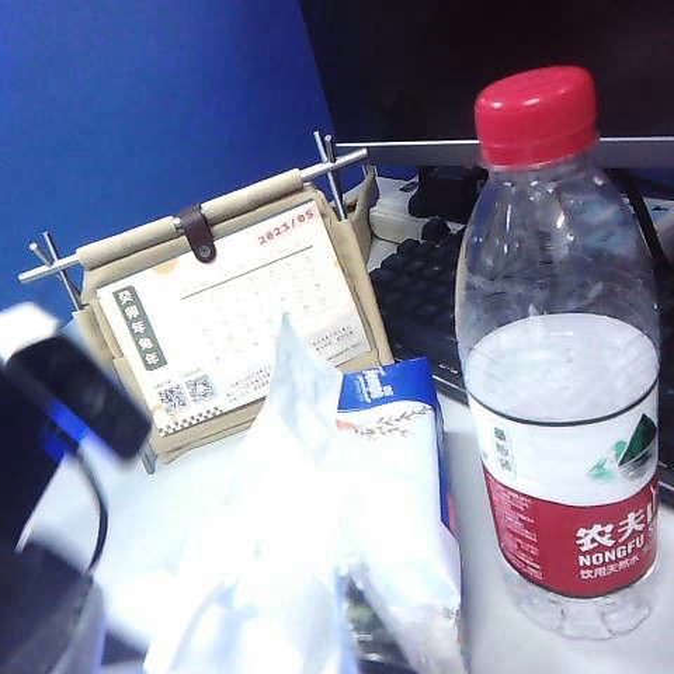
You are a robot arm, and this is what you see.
[INFO] fingers to the dispenser located at (389, 413) forward along the gripper's pointing direction: 21 centimeters
[INFO] L/R of the dispenser located at (389, 413) w.r.t. gripper: right
